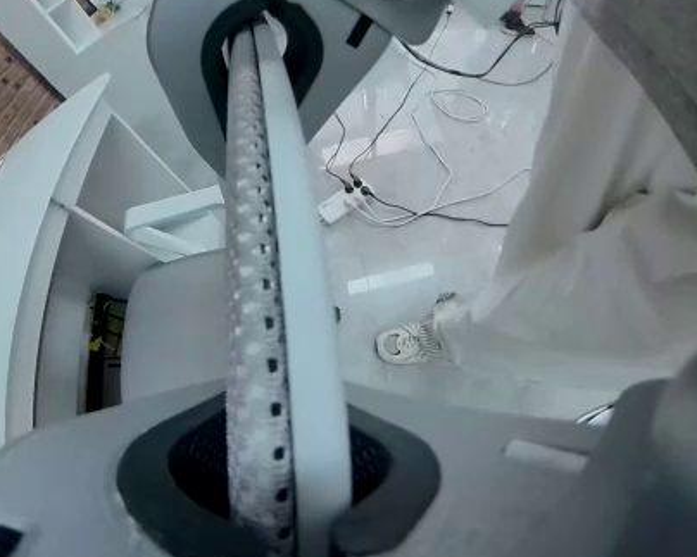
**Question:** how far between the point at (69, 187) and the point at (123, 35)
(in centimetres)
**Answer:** 94.6

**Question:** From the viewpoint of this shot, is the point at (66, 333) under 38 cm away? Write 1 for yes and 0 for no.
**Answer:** 0

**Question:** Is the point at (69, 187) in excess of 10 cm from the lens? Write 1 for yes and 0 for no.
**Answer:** 1

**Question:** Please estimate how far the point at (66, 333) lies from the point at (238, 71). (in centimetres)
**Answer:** 100.5

